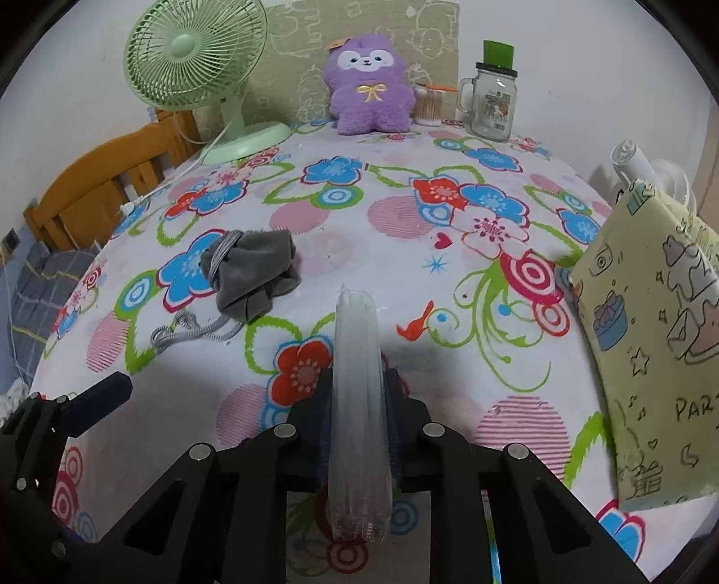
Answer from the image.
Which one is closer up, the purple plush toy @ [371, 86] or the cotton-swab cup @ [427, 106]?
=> Closer: the purple plush toy
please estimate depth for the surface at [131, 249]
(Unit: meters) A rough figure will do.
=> Around 0.23 m.
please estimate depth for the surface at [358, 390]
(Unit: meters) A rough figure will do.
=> Maybe 0.10 m.
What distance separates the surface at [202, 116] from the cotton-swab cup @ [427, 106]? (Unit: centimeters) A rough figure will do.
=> Roughly 47 cm.
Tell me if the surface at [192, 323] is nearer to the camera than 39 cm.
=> yes
